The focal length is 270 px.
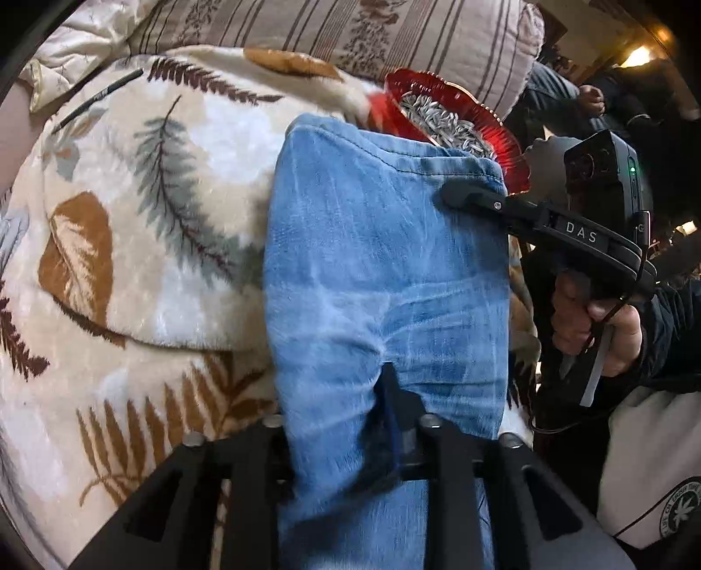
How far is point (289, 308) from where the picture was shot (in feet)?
0.340

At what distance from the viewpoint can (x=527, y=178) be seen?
0.246m

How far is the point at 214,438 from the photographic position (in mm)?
131

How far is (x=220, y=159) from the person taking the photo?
0.183 metres

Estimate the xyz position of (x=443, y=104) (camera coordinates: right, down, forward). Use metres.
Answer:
(0.130, -0.272, 0.280)

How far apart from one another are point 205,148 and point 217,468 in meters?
0.235

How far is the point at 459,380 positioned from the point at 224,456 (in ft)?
0.398

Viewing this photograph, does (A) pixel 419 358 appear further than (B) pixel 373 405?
Yes

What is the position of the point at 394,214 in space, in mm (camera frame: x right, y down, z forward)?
(26, -49, 144)

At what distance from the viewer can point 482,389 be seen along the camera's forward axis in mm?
136

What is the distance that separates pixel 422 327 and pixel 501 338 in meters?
0.055

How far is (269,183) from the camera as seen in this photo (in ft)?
0.622

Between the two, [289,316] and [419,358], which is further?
[419,358]

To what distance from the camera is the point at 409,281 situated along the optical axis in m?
0.146

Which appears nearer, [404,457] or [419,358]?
[404,457]

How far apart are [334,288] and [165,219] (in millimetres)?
133

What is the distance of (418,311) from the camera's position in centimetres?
14.6

